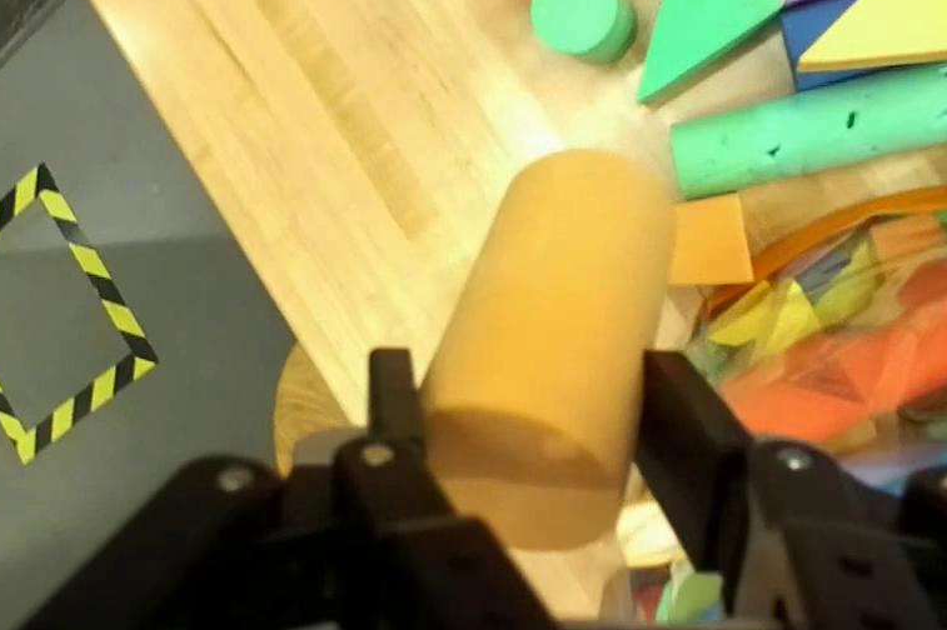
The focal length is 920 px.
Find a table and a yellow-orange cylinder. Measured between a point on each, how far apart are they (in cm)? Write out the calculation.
Table: pixel (318, 98), depth: about 55.1 cm
Yellow-orange cylinder: pixel (567, 284), depth: about 16.1 cm
Gap across the image: about 14.0 cm
Depth gap = 55.1 - 16.1 = 39.0 cm
Total distance = sqrt(gap across the image^2 + depth gap^2) = sqrt(14.0^2 + 39.0^2) = 41.4 cm
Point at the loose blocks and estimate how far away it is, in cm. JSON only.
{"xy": [943, 5], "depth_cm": 35.5}
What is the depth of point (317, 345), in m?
0.583
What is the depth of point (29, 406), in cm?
212.3
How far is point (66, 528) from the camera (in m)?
2.128
